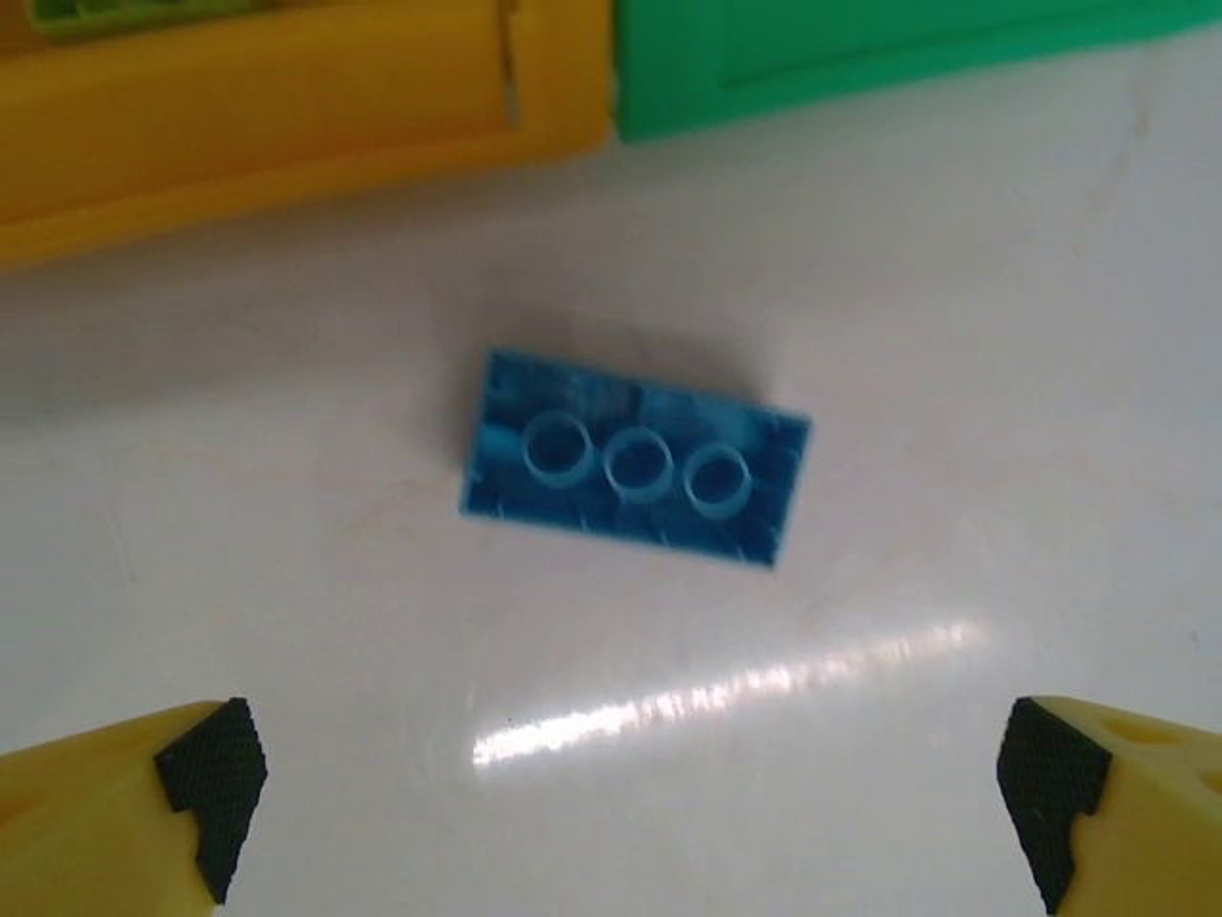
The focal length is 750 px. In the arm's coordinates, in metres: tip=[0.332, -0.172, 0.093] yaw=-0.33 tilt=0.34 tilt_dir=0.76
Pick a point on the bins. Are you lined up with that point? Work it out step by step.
Bins: pixel (249, 134)
Where the gripper would land: (567, 565)
Offset right in the picture ≈ -0.048 m
Offset up in the picture ≈ 0.080 m
Picture right, in the arm's axes = (cos(yaw), sin(yaw)) = (cos(-0.33), sin(-0.33)) = (0.946, -0.324)
Picture up, in the arm's axes = (-sin(yaw), cos(yaw)) = (0.324, 0.946)
Move = offset right × picture right + offset up × picture up = -0.048 × (0.946, -0.324) + 0.080 × (0.324, 0.946) = (-0.019, 0.091) m
Goal = tip + move = (0.332, -0.172) + (-0.019, 0.091) = (0.313, -0.081) m
Distance to move = √((-0.019)² + 0.091²) = 0.093 m
Lined up (within 0.02 m)? 0.093 ≥ 0.02, so no
